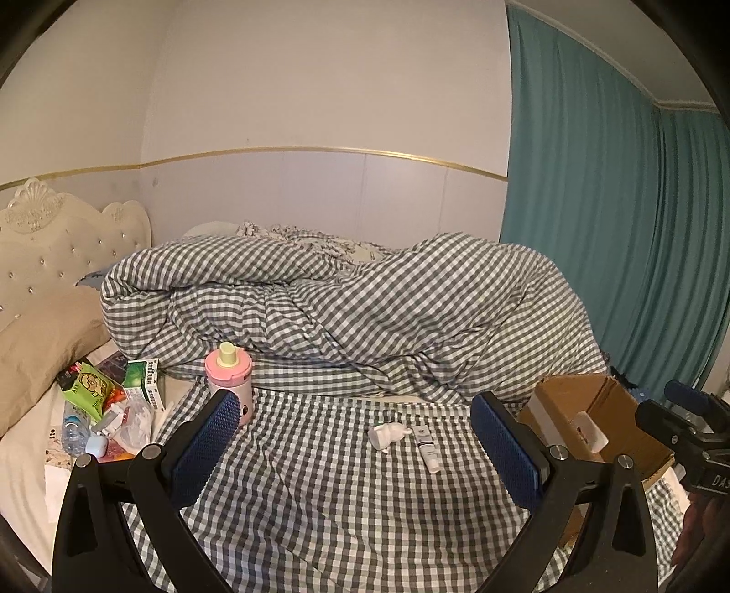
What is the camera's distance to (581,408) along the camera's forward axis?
438 millimetres

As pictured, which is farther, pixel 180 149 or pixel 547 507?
pixel 180 149

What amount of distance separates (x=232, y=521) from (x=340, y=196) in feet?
4.170

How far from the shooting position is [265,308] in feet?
1.781

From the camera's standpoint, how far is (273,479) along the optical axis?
36.6cm

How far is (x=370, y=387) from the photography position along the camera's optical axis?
1.876ft

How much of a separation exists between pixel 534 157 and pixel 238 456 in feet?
5.707

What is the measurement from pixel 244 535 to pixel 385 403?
14.67 inches

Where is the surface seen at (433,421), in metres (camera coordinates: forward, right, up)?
(0.517, 0.157, -0.216)

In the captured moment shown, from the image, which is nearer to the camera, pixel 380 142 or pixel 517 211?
pixel 380 142

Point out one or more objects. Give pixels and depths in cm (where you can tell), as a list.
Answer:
- small white bottle [386,434]: 43.7 cm
- pillow [41,338]
- white tube [427,444]: 45.3 cm
- pink cup [229,381]: 41.3 cm
- bunched checked duvet [356,310]: 50.1 cm
- green box [147,381]: 42.3 cm

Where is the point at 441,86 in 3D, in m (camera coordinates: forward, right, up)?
(0.981, 0.421, 1.085)

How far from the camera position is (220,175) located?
1191 mm

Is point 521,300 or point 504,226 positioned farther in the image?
point 504,226

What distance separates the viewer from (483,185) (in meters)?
1.181

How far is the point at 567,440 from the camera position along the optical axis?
0.294m

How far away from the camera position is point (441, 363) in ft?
1.840

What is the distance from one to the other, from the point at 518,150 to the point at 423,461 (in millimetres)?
1487
